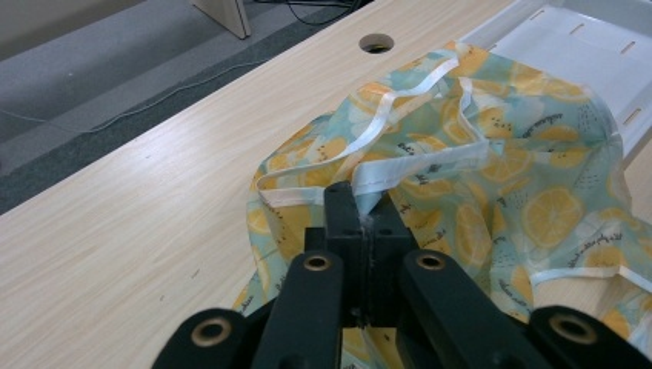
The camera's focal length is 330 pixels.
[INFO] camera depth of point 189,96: 152.4 cm.
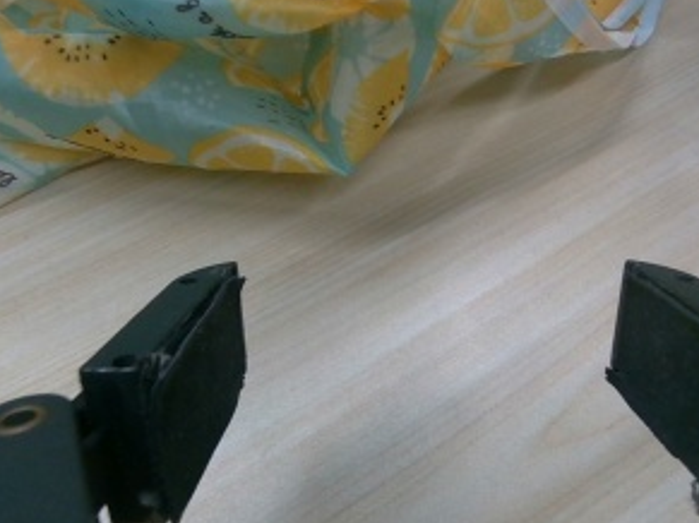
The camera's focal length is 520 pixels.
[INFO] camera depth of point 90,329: 15.9 cm.
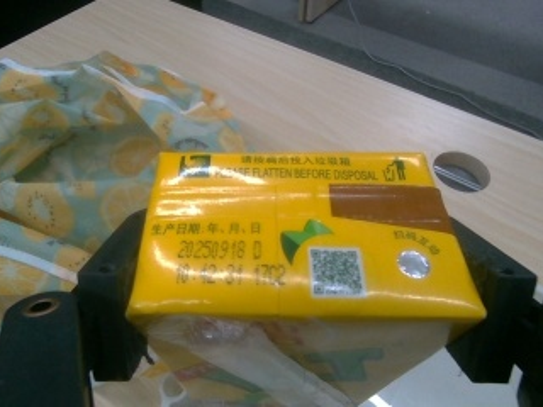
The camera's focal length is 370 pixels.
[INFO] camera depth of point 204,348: 7.6 cm.
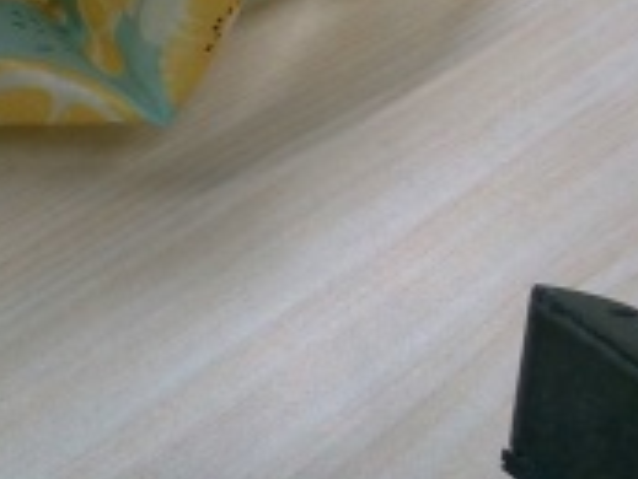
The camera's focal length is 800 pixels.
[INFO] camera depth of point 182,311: 14.9 cm.
